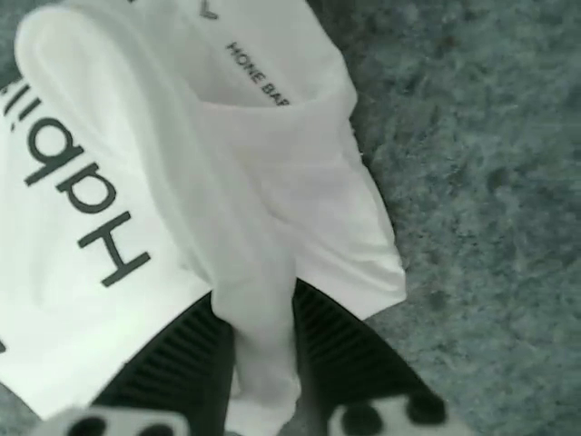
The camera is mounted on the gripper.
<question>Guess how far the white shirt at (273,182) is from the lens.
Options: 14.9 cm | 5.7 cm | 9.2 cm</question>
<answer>14.9 cm</answer>
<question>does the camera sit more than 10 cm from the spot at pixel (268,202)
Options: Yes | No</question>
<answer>Yes</answer>
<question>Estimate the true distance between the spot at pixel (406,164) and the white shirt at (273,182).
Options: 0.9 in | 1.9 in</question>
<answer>1.9 in</answer>
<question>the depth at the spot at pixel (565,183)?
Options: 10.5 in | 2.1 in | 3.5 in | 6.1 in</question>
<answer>6.1 in</answer>
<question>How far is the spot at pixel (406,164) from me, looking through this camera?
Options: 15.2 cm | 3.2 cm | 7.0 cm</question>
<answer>15.2 cm</answer>
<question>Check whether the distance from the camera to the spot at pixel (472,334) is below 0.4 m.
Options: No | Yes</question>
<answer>Yes</answer>
